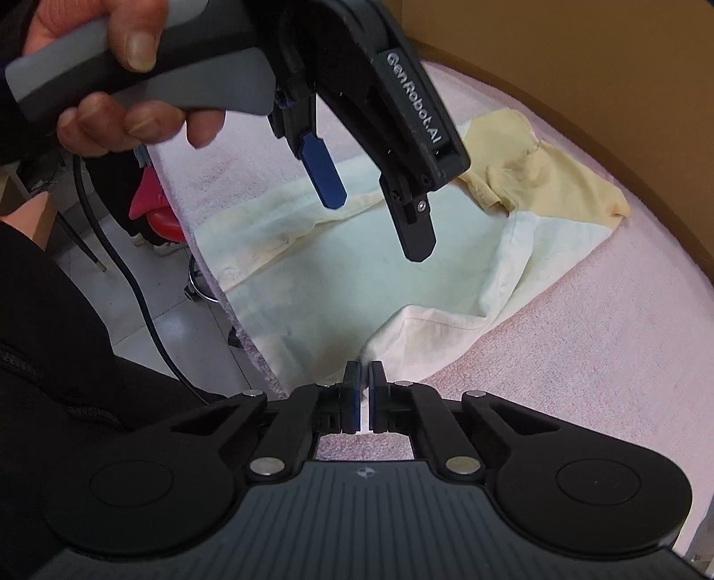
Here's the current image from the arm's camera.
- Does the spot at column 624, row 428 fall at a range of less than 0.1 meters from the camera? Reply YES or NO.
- NO
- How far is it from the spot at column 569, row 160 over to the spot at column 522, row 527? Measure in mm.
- It's about 377 millimeters.
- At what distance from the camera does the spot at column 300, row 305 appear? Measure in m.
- Its depth is about 0.229 meters.
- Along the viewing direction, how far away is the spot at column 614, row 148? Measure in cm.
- I'd estimate 30.8 centimeters.
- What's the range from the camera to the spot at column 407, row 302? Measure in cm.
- I'd say 23.2 centimeters.
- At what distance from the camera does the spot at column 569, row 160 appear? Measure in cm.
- Roughly 29.9 centimeters.
